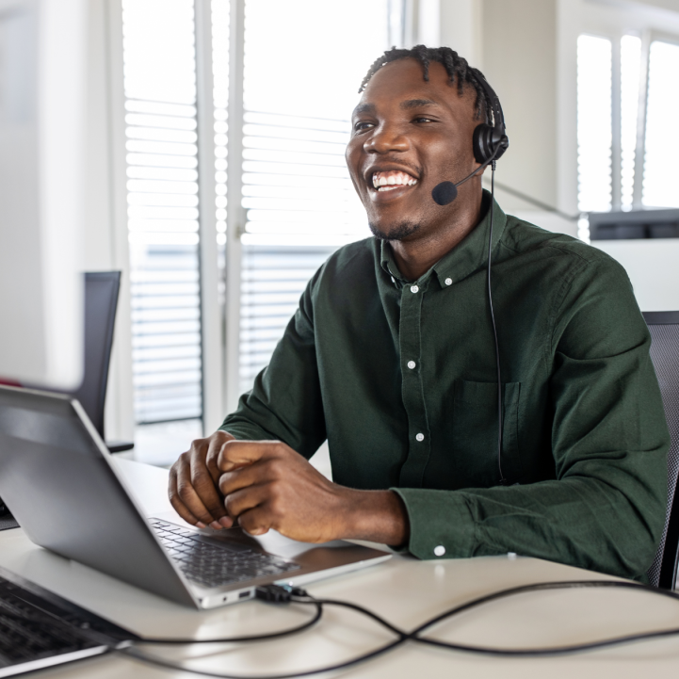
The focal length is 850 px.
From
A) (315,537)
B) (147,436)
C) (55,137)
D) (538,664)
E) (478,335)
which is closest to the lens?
(55,137)

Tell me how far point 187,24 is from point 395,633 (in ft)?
10.1

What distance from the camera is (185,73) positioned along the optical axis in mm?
3316

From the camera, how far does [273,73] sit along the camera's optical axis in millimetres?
3547

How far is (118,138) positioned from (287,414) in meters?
1.97

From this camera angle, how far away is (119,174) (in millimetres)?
3131

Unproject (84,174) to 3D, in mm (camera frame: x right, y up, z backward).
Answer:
(-114, 74, -382)

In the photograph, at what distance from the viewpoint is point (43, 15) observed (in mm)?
357

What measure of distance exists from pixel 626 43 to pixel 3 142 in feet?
16.8

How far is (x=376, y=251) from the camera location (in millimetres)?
1497

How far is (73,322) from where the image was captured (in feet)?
1.26

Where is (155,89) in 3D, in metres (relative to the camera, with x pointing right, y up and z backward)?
(-0.70, 0.95, -3.23)

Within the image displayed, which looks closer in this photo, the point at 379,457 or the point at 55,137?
the point at 55,137

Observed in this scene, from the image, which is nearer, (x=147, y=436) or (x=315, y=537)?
(x=315, y=537)

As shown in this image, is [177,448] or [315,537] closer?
[315,537]

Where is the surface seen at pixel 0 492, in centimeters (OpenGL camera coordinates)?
(-37, -16, -93)

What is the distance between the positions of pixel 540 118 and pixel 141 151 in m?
2.01

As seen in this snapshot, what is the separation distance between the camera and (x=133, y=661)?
2.14 feet

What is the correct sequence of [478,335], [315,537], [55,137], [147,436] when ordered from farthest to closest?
1. [147,436]
2. [478,335]
3. [315,537]
4. [55,137]

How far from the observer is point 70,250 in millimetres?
380

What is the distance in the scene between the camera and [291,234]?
3.67 metres

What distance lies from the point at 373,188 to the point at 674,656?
37.0 inches

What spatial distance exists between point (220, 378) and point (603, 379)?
2530 millimetres
